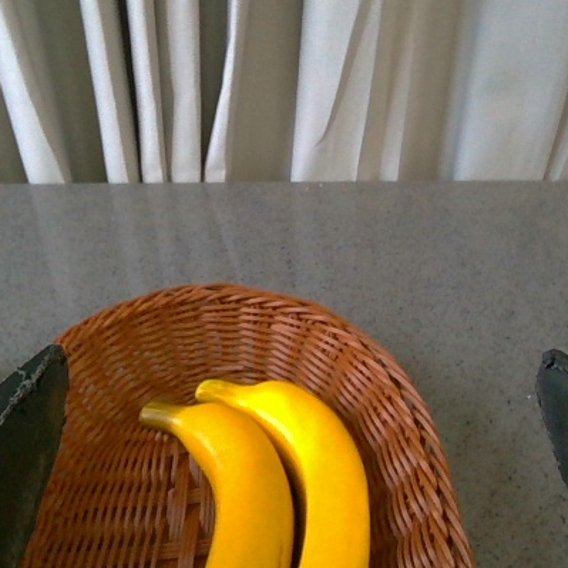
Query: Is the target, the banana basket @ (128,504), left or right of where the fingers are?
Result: With respect to the fingers, the banana basket @ (128,504) is located on the left.
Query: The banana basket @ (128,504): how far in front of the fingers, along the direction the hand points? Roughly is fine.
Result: Ignoring sideways offset, the banana basket @ (128,504) is ahead of the fingertips along the tool axis by 12 centimeters.
